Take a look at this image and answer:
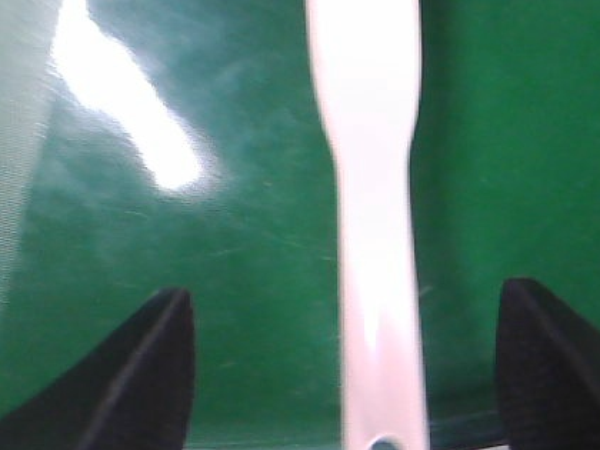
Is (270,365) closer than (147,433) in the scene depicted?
No

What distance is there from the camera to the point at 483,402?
0.943 ft

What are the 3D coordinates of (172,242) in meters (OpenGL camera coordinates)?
(-0.052, -0.007, -0.292)

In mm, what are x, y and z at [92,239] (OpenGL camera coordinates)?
(-84, -5, -293)

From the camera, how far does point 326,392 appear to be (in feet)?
0.965

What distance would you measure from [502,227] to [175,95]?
5.68 inches

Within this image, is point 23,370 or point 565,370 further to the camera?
point 23,370

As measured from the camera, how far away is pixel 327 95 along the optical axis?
0.229 meters

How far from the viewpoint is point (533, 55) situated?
28.1 centimetres

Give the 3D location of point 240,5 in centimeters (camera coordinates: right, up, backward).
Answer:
(-2.4, 9.0, -28.3)

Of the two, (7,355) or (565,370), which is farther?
(7,355)

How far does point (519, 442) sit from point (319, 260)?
0.183m

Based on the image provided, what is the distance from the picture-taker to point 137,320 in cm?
10.5

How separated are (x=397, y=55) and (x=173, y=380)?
0.496 ft

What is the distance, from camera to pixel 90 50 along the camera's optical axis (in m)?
0.287

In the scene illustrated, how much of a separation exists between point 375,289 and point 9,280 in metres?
0.158

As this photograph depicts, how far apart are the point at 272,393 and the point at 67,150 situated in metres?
0.128

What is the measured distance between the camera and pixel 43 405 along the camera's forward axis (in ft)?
0.297

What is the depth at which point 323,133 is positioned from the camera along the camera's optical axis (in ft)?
0.937

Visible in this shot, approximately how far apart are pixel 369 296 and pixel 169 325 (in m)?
0.122

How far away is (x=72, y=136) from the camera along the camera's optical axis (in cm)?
29.0
